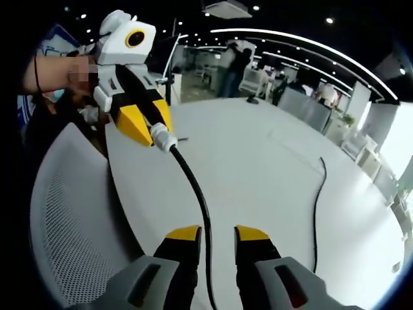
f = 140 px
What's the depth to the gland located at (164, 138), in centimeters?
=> 12 cm
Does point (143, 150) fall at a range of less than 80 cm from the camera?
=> yes
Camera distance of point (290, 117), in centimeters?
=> 88 cm
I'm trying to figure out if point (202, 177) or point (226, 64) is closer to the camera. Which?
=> point (202, 177)
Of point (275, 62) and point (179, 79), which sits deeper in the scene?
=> point (275, 62)
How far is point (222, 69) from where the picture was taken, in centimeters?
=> 301 cm
